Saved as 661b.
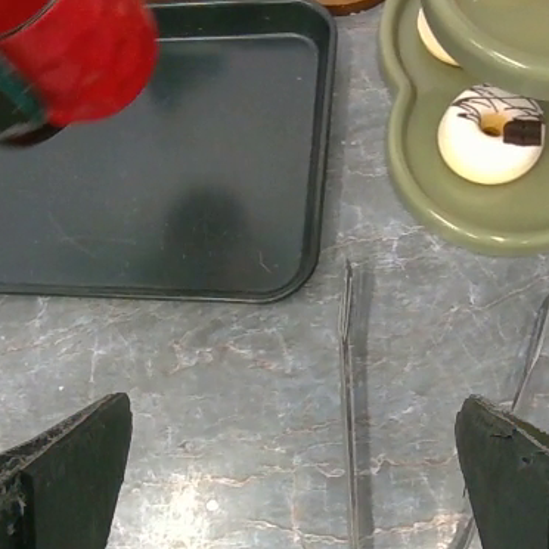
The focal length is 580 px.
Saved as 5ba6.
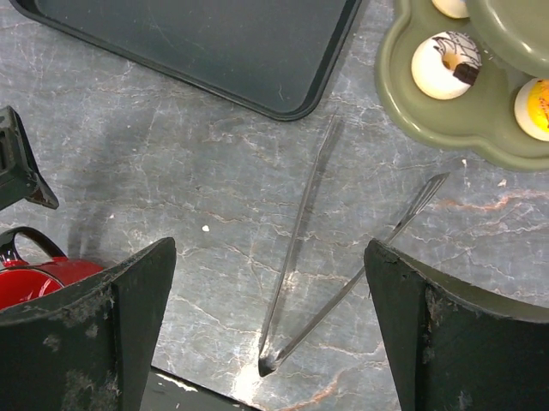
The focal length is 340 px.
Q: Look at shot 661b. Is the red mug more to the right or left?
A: left
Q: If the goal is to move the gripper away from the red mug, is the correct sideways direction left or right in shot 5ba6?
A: right
